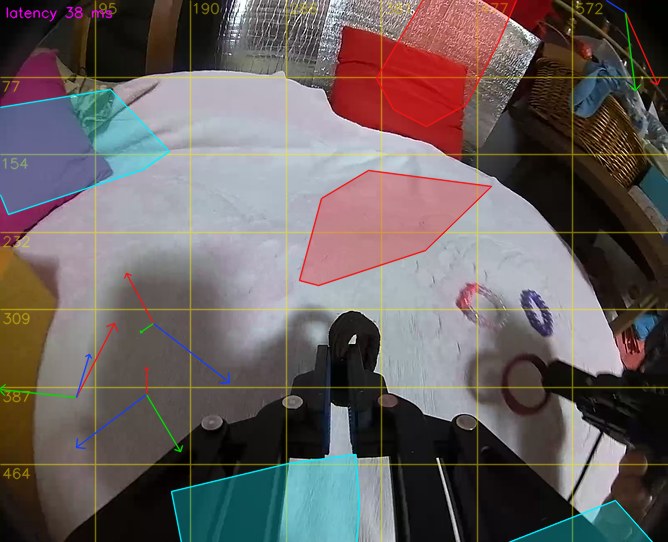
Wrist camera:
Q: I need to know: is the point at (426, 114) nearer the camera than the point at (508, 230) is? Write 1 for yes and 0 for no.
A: 0
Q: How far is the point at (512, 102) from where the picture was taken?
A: 58.3 centimetres
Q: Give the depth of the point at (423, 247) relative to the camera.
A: 23.2 centimetres
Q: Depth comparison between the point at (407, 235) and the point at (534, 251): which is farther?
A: the point at (534, 251)
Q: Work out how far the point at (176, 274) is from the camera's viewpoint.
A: 15.4 centimetres
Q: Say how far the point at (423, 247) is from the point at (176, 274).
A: 21.2 centimetres
